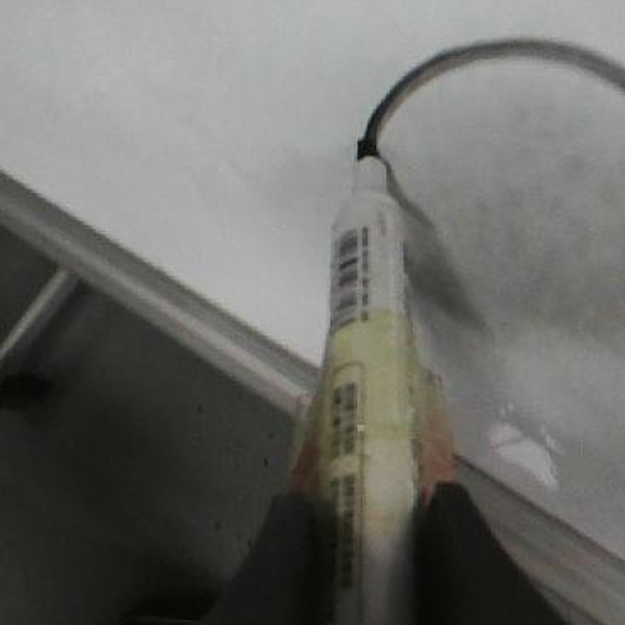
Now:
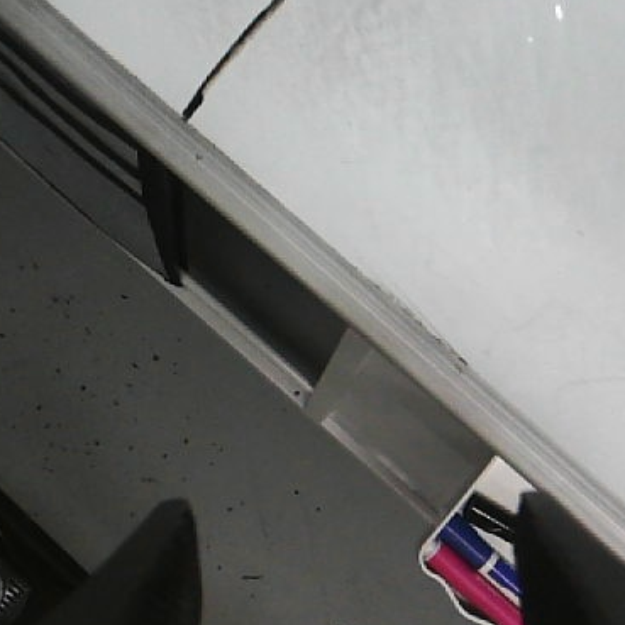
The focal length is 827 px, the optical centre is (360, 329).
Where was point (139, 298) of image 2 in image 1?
hidden
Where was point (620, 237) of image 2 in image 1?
out of view
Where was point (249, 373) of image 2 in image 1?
hidden
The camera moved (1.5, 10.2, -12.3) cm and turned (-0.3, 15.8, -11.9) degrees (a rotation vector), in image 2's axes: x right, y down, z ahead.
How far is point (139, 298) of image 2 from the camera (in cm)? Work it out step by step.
Same point in image 1: hidden, so can't triangulate
Estimated depth ≈ 116.4 cm
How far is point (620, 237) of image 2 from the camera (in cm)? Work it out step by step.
Same point in image 1: out of view, so can't triangulate
Estimated depth ≈ 27.7 cm
